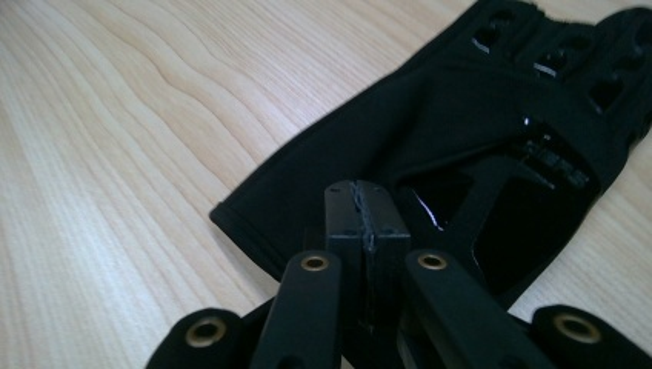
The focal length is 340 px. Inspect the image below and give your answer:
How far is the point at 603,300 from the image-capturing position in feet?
0.393

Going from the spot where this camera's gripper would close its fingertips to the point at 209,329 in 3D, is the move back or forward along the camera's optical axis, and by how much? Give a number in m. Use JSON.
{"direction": "back", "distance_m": 0.056}

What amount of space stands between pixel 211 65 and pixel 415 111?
10.7 cm

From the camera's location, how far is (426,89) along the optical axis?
0.480 ft

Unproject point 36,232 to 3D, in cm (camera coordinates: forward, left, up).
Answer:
(13.1, 11.4, -1.9)

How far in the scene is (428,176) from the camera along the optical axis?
12.3 centimetres

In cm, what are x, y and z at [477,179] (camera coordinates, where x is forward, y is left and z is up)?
(12.1, -5.5, 0.2)

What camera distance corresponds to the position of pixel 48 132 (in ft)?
0.505

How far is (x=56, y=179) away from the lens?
142 millimetres

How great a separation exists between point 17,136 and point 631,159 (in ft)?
0.912

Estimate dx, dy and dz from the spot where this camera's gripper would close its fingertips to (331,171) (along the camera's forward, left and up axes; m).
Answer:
(0.010, 0.007, 0.011)

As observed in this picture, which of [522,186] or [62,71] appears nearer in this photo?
[522,186]

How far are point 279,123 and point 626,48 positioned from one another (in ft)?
0.548

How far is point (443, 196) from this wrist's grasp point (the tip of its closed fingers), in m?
0.033

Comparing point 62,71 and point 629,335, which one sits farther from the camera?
point 62,71

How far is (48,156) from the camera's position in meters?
0.148

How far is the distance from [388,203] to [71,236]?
4.92 inches

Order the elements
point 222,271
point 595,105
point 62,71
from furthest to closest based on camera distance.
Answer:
point 62,71 > point 595,105 > point 222,271

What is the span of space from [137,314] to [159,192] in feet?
0.156

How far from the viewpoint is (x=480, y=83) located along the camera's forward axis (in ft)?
0.487

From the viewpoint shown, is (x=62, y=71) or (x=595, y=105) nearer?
(x=595, y=105)

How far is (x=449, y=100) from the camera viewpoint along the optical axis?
144 millimetres

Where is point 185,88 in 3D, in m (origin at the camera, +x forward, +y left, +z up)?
(0.166, 0.070, 0.048)

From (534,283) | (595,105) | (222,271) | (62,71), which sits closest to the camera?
(534,283)

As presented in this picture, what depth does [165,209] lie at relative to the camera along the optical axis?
135 mm

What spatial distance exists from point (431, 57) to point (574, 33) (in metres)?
0.069

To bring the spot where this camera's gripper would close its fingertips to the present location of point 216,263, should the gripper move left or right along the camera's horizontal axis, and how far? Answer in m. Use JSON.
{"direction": "left", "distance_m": 0.050}
